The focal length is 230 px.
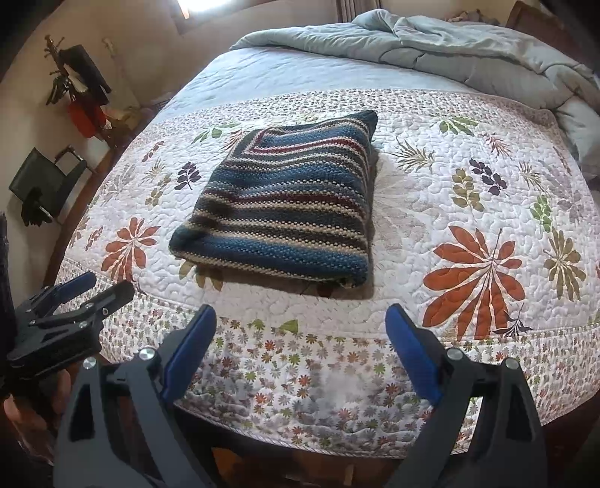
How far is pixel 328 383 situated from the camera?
0.221 m

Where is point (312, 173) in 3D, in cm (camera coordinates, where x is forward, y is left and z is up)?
(24.3, -1.2, 8.0)

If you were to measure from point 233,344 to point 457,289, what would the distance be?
0.287 m

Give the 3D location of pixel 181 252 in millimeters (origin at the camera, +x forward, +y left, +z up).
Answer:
(263, 152, -8)

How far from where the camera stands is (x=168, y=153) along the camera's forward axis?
1.685 ft

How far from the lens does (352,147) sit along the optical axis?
0.262 meters

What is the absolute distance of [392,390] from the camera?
0.201 meters

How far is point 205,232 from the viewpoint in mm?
270

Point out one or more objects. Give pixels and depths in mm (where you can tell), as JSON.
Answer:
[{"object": "sweater", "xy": [284, 202], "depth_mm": 249}, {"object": "grey comforter", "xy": [450, 45]}]

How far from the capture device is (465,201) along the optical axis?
280 mm

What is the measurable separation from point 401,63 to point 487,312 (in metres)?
0.837

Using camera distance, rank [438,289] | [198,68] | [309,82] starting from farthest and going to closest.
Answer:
[198,68], [309,82], [438,289]

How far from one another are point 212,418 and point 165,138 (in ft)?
2.421

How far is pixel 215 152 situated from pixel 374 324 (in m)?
0.469

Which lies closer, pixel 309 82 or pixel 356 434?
pixel 356 434

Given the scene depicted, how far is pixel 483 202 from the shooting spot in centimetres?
27.1

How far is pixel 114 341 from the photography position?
275 millimetres

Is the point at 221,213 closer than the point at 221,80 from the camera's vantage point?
Yes
